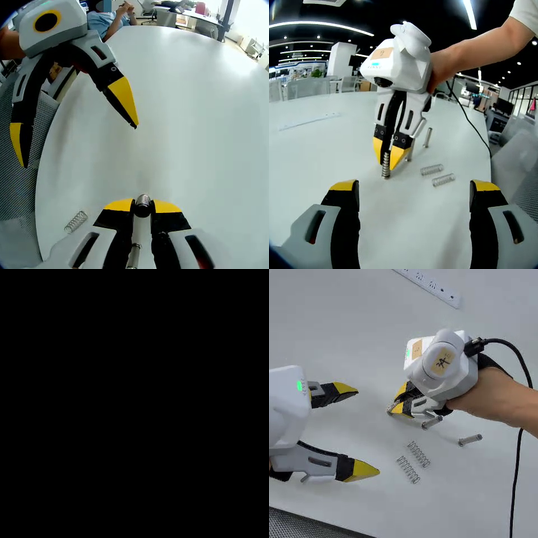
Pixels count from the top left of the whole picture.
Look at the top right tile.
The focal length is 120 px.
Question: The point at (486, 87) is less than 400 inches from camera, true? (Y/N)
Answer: Y

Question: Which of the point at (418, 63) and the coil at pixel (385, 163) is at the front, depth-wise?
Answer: point at (418, 63)

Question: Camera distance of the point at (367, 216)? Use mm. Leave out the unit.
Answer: 134

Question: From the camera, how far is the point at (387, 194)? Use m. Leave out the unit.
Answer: 0.177

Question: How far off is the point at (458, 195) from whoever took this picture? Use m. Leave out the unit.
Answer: 0.188

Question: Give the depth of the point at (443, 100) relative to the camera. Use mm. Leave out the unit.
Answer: 1621

